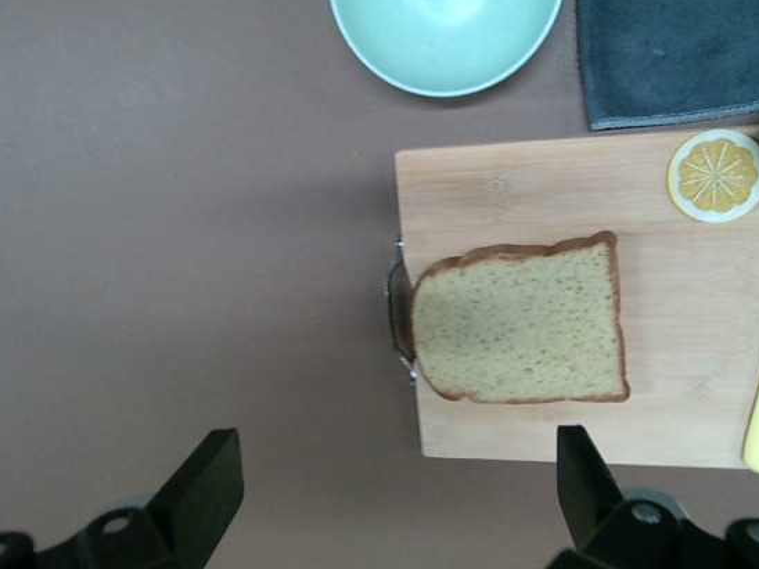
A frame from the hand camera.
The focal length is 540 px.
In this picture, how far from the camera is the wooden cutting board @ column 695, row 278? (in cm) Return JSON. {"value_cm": 35.2}
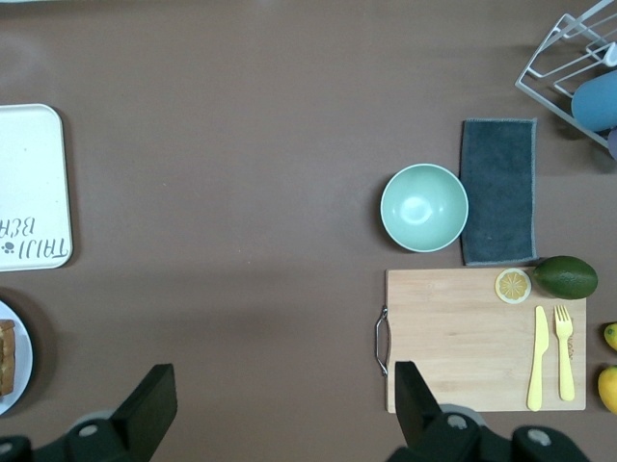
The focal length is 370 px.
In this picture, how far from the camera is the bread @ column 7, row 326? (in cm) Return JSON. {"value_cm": 56.9}
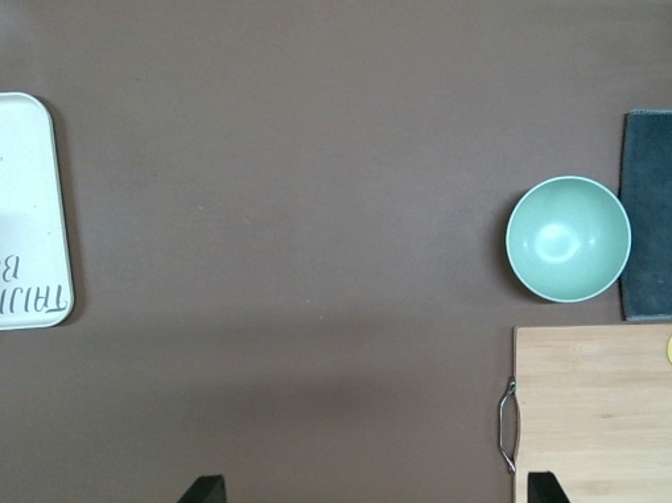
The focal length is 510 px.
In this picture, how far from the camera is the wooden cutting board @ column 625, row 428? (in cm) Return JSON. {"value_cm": 59.7}
